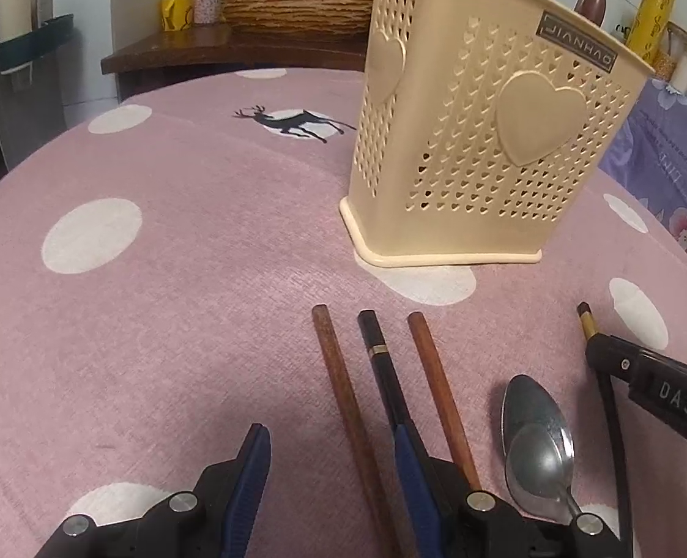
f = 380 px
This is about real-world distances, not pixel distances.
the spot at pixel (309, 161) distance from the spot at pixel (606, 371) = 0.235 m
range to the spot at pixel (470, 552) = 0.056 m
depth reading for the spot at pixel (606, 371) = 0.156 m
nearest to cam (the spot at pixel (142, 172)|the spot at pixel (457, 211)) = the spot at pixel (457, 211)
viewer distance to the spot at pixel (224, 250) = 0.190 m
